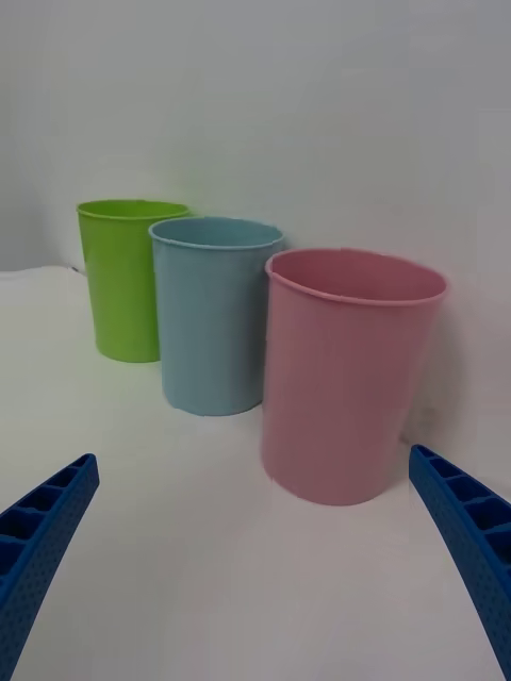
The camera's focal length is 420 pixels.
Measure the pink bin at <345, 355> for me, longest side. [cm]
Approximately 26.1 centimetres.
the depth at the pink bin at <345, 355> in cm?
Approximately 33.7 centimetres.
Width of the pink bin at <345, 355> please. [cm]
Approximately 13.6 centimetres.
